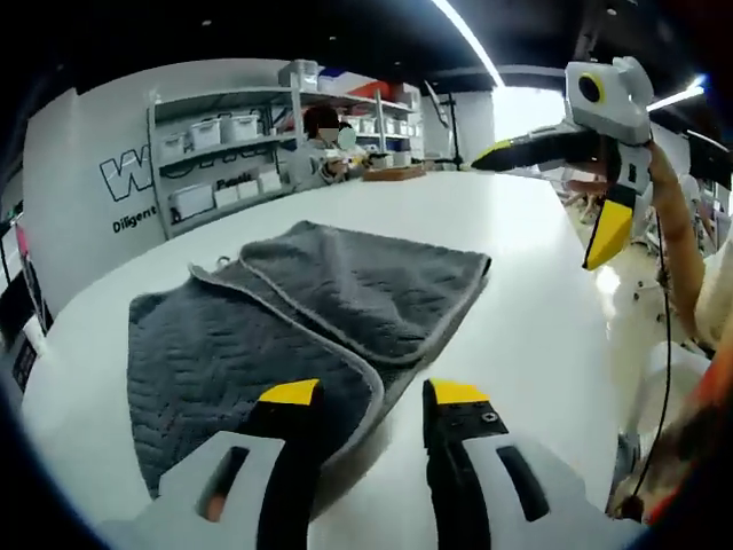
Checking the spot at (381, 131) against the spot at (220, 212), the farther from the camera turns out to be the spot at (381, 131).
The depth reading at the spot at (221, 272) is 32.0 cm.
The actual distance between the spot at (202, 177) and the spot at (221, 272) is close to 251.3 cm.
